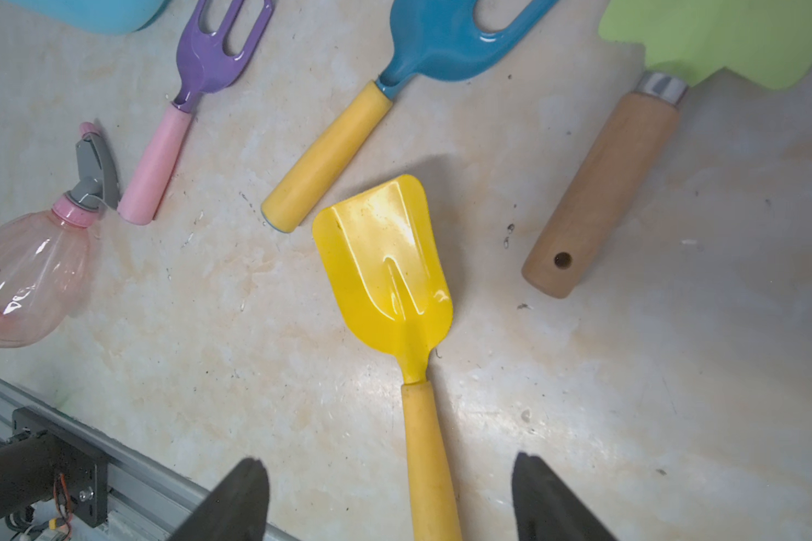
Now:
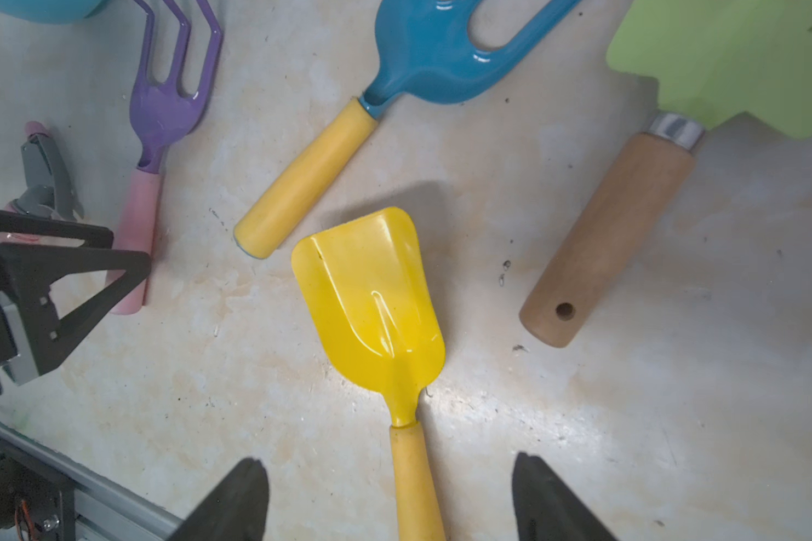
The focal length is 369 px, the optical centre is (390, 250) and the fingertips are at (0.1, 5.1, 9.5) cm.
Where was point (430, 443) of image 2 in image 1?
[440, 403]
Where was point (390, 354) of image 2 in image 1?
[402, 317]
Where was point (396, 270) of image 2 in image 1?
[408, 234]
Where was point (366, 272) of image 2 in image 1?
[380, 238]
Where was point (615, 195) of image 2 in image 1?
[606, 150]
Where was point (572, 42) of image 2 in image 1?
[568, 20]
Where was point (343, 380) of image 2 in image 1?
[359, 344]
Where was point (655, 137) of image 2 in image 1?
[642, 94]
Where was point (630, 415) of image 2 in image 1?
[630, 366]
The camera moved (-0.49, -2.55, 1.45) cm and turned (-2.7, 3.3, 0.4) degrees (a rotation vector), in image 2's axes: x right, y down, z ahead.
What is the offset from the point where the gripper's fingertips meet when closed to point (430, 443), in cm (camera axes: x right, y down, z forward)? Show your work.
Same point in image 1: (440, 403)
Lens distortion: small
Corrected for the turn = (440, 403) rotated by (2.7, -3.3, -0.4) degrees = (419, 382)
Disparity in y = 382 - 443 = -61 px
Pixels from centre = 382 - 250 = 132 px
Depth = (focal length × move down - pixels from centre × move ahead) / disparity = (369 × (-2.55) - 132 × 1.45) / (-61) = (-940.95 - 191.4) / (-61) = -1132.35 / (-61) = 18.6 cm
Right of the camera ≈ 2.0 cm
Down from the camera ≈ 9.0 cm
From the fingertips = (right, down, depth) - fingertips = (2.0, 9.0, 18.6) - (0.1, 5.1, 9.5) = (1.9, 3.9, 9.1) cm
Between the fingers? no
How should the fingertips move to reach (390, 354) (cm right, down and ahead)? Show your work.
Same point in image 1: (402, 317)
Lens distortion: small
Corrected for the turn = (402, 317) rotated by (2.7, -3.3, -0.4) degrees = (381, 299)
Disparity in y = 299 - 354 = -55 px
Pixels from centre = 299 - 250 = 49 px
Depth = (focal length × move down - pixels from centre × move ahead) / disparity = (369 × (-2.55) - 49 × 1.45) / (-55) = (-940.95 - 71.05) / (-55) = -1012 / (-55) = 18.4 cm
Right of the camera ≈ 0.0 cm
Down from the camera ≈ 4.8 cm
From the fingertips = (right, down, depth) - fingertips = (0.0, 4.8, 18.4) - (0.1, 5.1, 9.5) = (-0.1, -0.3, 8.9) cm
Between the fingers? no
